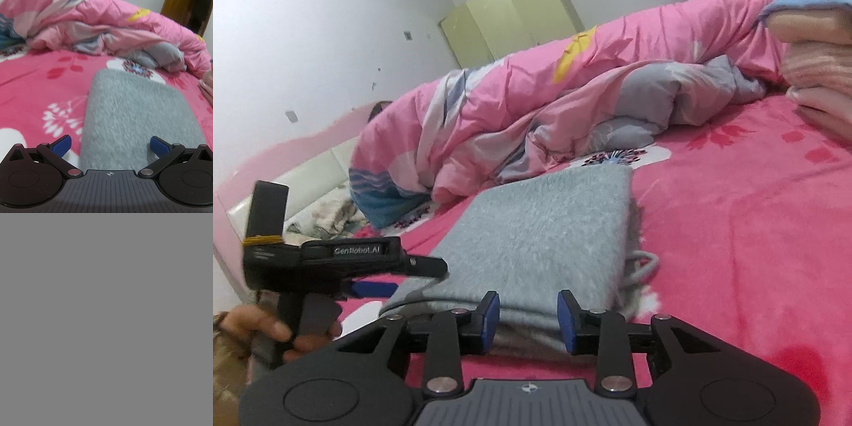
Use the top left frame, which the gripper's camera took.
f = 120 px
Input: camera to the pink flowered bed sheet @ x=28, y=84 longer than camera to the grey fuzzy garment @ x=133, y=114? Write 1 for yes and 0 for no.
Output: 1
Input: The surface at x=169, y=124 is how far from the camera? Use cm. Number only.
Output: 18.9
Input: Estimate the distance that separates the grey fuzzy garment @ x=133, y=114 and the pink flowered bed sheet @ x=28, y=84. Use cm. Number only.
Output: 26.0
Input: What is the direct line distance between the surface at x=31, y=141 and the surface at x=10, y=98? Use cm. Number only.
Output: 13.2
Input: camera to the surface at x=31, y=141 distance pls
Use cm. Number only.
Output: 16.4
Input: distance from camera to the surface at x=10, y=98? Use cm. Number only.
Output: 21.4
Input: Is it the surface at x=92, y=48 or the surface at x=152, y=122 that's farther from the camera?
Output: surface at x=92, y=48
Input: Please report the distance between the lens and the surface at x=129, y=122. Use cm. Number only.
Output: 17.1
